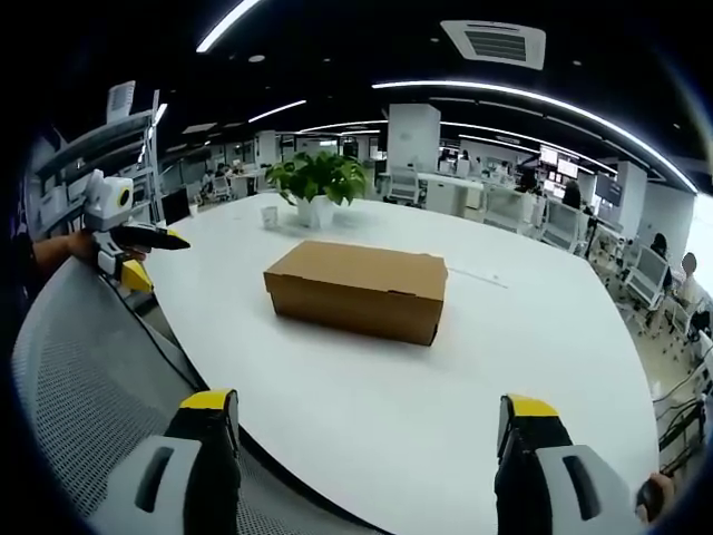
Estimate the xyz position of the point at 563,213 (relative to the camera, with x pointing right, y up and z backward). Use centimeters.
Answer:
(215.9, 80.2, -184.3)

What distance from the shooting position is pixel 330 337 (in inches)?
15.00

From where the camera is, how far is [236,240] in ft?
2.60

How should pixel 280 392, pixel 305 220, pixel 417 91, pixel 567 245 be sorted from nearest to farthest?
pixel 280 392
pixel 305 220
pixel 567 245
pixel 417 91

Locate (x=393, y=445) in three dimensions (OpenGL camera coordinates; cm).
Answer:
(3.0, -18.2, -22.4)

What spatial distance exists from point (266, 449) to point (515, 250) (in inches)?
37.09

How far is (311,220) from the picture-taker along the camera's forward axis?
858mm

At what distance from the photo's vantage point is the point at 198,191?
438.6 centimetres

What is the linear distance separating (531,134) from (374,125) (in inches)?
165.57

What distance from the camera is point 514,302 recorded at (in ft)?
1.55

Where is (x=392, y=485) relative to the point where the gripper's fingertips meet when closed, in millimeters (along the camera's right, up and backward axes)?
(15, -153, -52)

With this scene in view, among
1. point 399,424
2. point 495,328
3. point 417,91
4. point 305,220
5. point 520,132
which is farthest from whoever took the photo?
point 520,132

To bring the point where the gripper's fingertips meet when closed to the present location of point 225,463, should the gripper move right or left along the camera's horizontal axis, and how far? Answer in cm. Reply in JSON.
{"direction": "left", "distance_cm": 6.0}

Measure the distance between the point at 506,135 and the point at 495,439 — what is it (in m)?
7.01

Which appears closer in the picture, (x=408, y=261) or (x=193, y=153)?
(x=408, y=261)

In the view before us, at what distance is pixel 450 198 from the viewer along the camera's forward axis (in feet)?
9.72

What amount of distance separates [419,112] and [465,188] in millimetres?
2682

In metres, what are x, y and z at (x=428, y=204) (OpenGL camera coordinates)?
(0.861, 1.159, -3.138)

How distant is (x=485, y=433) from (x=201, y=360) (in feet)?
1.44

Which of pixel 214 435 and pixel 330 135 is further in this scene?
pixel 330 135

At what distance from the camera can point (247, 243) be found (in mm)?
756

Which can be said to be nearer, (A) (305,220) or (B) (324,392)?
(B) (324,392)

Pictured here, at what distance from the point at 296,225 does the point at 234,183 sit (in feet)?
16.57

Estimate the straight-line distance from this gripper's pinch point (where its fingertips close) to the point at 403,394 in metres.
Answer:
0.19

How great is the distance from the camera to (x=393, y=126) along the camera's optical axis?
4.57m

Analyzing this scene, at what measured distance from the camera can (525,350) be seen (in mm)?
343

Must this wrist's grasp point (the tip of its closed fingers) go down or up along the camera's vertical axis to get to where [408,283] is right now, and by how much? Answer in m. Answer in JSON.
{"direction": "up", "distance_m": 0.059}
